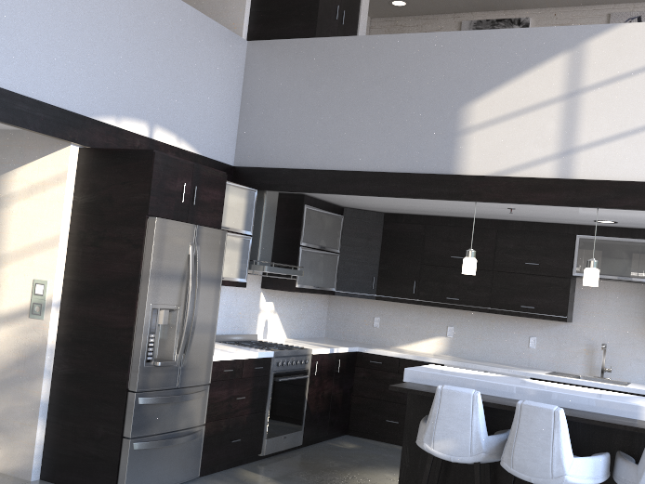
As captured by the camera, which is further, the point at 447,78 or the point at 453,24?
the point at 453,24

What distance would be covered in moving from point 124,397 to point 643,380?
5.00 m

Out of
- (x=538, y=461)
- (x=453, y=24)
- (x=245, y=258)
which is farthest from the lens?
(x=453, y=24)

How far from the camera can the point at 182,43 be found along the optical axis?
6.29 metres

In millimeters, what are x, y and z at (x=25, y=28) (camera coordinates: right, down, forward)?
(-1774, -1278, 4838)

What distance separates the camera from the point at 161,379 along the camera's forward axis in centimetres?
520

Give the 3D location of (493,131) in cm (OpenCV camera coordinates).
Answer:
(125, -81, 619)

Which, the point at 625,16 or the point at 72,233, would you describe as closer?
the point at 72,233

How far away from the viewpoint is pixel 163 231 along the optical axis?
512 cm

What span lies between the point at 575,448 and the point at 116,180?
332 cm

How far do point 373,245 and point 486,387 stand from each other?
329 cm

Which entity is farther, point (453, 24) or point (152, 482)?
point (453, 24)

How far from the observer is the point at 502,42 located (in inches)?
245

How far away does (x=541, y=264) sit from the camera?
791cm

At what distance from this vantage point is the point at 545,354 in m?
8.15

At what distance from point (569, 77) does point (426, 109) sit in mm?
1052

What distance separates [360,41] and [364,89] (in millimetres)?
405

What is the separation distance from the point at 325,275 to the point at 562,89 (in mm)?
3077

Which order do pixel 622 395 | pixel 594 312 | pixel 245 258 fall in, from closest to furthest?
1. pixel 622 395
2. pixel 245 258
3. pixel 594 312

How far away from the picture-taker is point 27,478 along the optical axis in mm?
5182

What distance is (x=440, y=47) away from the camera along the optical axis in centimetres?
642

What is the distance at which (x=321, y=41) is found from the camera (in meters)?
6.85

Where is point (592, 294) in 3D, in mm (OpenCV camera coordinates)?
(2559, 506, 8016)
